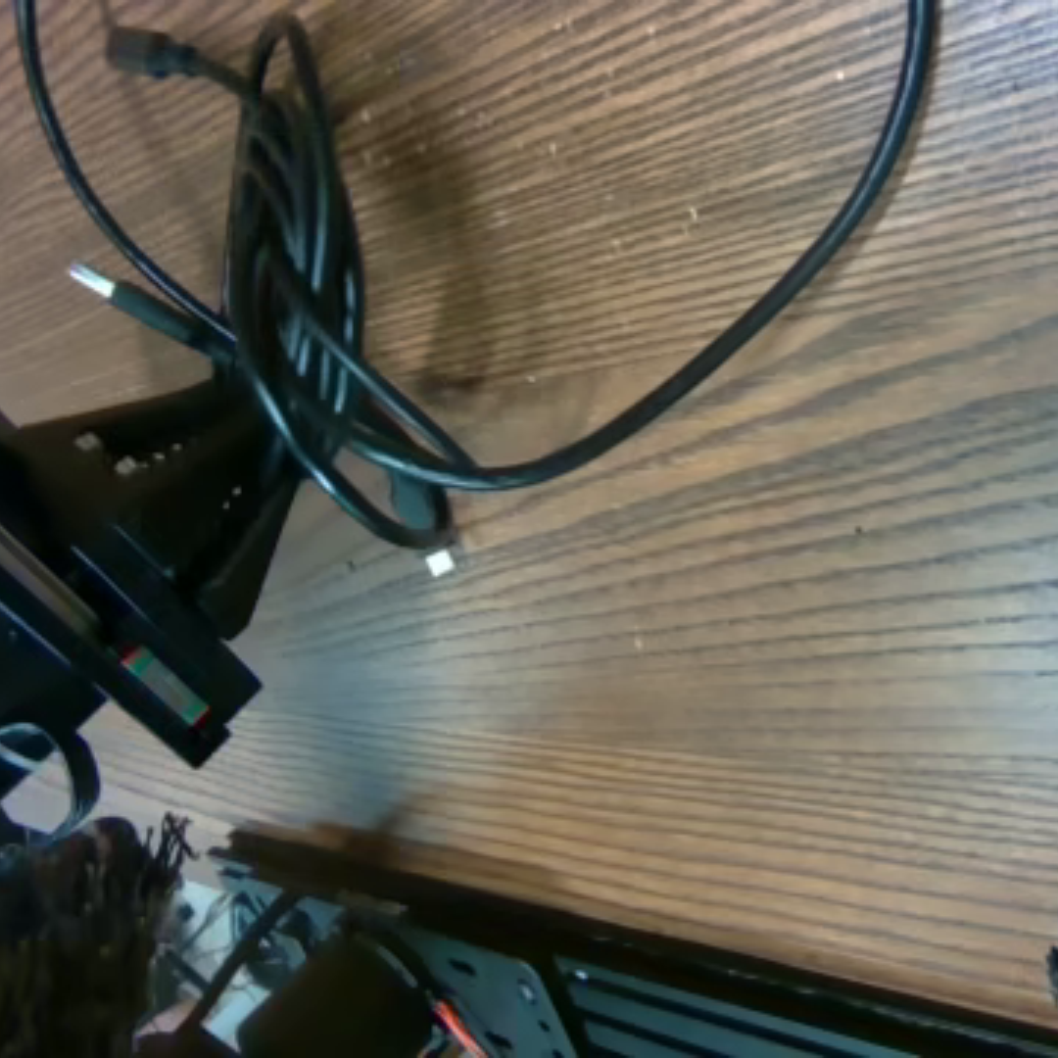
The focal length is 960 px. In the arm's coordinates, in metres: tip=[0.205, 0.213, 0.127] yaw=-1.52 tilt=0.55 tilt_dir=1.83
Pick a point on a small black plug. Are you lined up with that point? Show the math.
Small black plug: pixel (142, 54)
Where the gripper would land: (973, 401)
Gap right in the image: about -0.245 m
Gap up in the image: about 0.056 m
Image right, in the arm's axes = (cos(yaw), sin(yaw)) = (cos(-1.52), sin(-1.52)) = (0.051, -0.999)
Image up, in the arm's axes = (-sin(yaw), cos(yaw)) = (0.999, 0.051)
Move = gap right * image right + gap up * image up = -0.245 * (0.051, -0.999) + 0.056 * (0.999, 0.051) = (0.043, 0.248) m
Goal = tip + move = (0.205, 0.213) + (0.043, 0.248) = (0.248, 0.461) m
Length of the move = sqrt(0.043^2 + 0.248^2) = 0.252 m
Lined up (within 0.02 m)? 0.252 >= 0.02, so no
